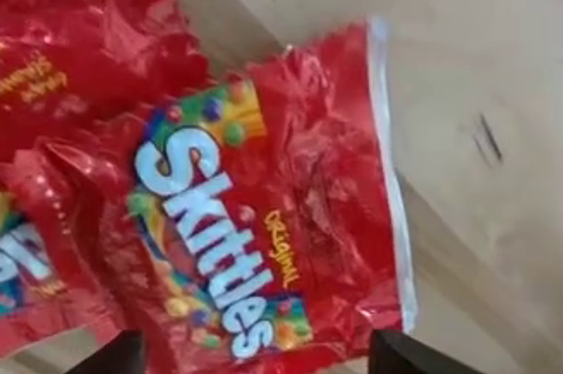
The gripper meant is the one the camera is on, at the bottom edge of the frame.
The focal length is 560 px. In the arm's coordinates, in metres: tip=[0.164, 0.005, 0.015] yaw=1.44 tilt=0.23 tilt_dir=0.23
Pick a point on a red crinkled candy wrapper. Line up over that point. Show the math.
Red crinkled candy wrapper: pixel (213, 208)
Spot straight below the gripper: (264, 308)
Error right in the image: about -0.010 m
Error up in the image: about 0.026 m
Image right, in the arm's axes = (cos(yaw), sin(yaw)) = (cos(1.44), sin(1.44)) = (0.130, 0.991)
Image up, in the arm's axes = (-sin(yaw), cos(yaw)) = (-0.991, 0.130)
Move = error right * image right + error up * image up = -0.010 * (0.130, 0.991) + 0.026 * (-0.991, 0.130) = (-0.027, -0.007) m
New position = tip + move = (0.164, 0.005) + (-0.027, -0.007) = (0.137, -0.002) m
Length of the move = sqrt((-0.027)^2 + (-0.007)^2) = 0.028 m
Lined up before moving (within 0.02 m)? 0.028 >= 0.02, so no
